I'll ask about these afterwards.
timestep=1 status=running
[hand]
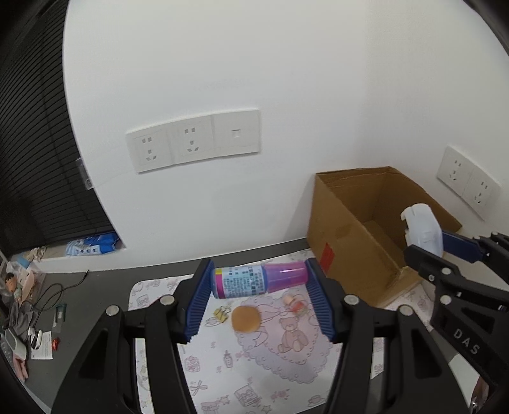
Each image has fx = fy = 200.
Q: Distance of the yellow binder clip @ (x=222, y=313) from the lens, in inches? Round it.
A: It's about 15 in away.
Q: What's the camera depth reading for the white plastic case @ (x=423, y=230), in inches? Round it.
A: The camera is 5 in from the white plastic case @ (x=423, y=230).
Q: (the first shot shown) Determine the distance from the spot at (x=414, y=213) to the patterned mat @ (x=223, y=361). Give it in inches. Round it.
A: Best guess: 16 in.
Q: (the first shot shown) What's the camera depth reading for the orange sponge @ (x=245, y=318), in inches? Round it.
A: The orange sponge @ (x=245, y=318) sits about 14 in away.
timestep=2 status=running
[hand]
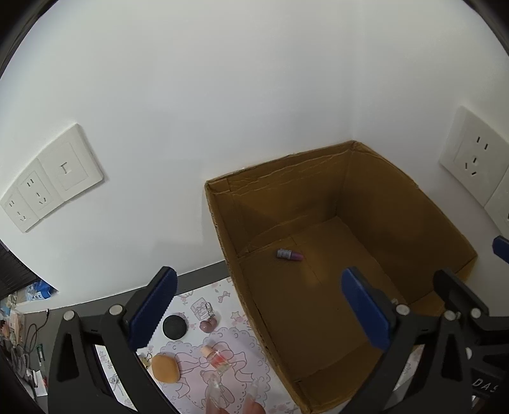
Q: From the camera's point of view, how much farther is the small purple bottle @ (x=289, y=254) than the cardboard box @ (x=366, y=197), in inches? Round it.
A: Roughly 2 in farther from the camera.
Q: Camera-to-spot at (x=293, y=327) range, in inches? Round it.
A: It's 11 in away.
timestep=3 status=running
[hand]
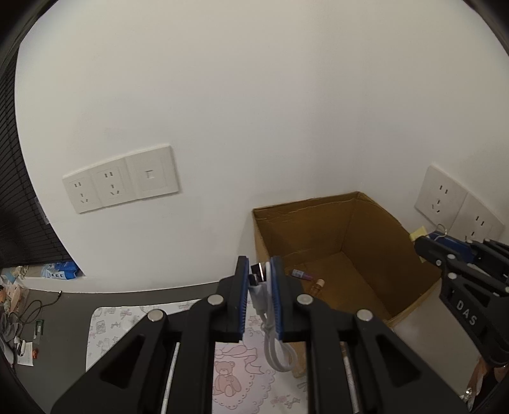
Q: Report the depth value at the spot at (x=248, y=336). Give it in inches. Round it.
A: The camera is 14 in from the spot at (x=248, y=336).
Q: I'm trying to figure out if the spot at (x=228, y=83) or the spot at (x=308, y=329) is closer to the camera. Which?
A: The spot at (x=308, y=329), by the look of it.
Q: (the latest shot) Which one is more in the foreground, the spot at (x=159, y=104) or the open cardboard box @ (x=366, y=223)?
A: The spot at (x=159, y=104).
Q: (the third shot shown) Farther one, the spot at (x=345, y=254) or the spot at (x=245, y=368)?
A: The spot at (x=345, y=254) is deeper.
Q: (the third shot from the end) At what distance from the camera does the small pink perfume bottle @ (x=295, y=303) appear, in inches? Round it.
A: Somewhere near 16 in.
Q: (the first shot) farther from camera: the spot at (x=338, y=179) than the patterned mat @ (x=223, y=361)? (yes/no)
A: yes
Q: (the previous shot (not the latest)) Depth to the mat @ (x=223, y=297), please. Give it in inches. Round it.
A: Roughly 14 in.
